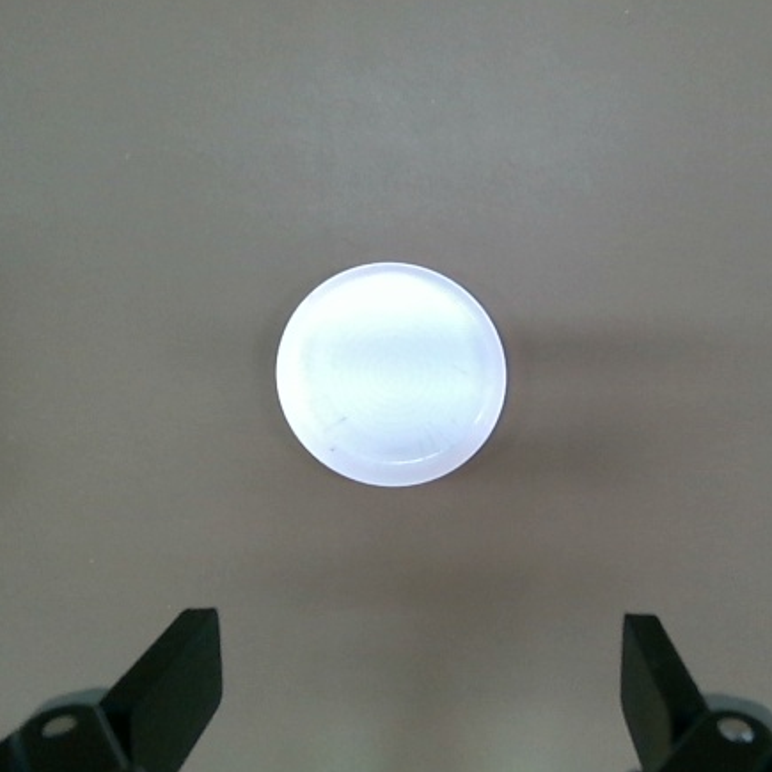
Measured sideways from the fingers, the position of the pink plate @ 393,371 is 5.1 centimetres left.
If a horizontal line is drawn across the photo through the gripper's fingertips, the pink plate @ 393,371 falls above it.
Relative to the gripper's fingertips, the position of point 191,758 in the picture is lower.
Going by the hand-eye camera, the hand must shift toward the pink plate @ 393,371 up.
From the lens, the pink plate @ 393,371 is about 56.6 centimetres away.
